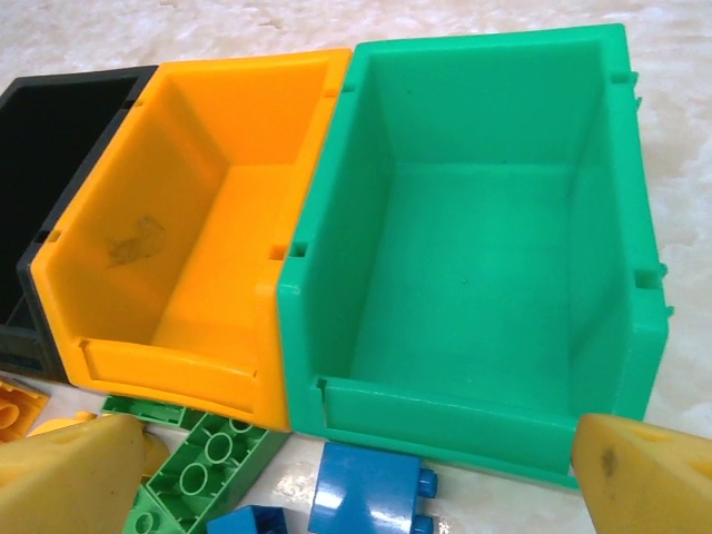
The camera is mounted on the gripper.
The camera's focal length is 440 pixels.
How much more remote from the camera is the spot at pixel (448, 132) than the spot at pixel (622, 56), in inches?
=> approx. 2.6 inches
What distance separates the green open plastic bin at pixel (477, 256) from the camera, in inches?
=> approx. 9.0 inches
Please determine whether the spot at pixel (119, 85) is closer to the camera than the spot at pixel (62, 433). Write 1 for yes and 0 for no.
=> 0
If you measured from the camera, how much farther would the spot at pixel (386, 230) be than the spot at pixel (482, 485), in inches?
=> approx. 2.7 inches
